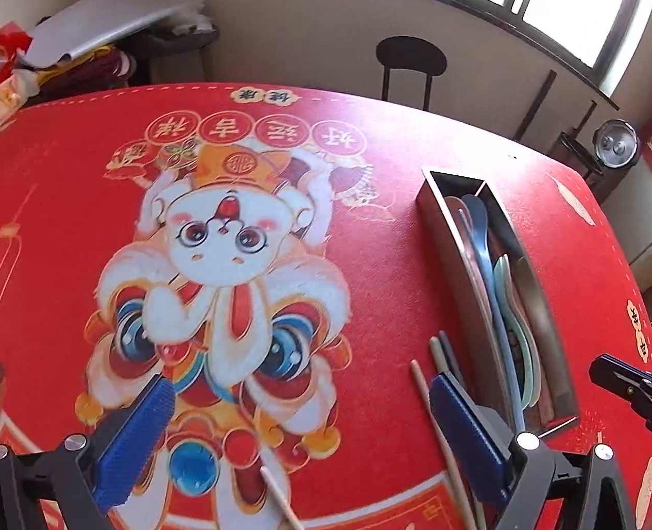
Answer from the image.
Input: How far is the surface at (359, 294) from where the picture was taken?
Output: Around 27 cm.
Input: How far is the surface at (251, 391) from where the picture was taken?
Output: Around 20 cm.
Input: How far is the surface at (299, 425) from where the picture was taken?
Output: Around 20 cm.
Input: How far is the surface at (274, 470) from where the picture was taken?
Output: Around 18 cm.
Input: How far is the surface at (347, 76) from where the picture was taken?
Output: Around 106 cm.
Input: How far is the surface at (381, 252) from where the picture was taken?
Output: Around 29 cm.
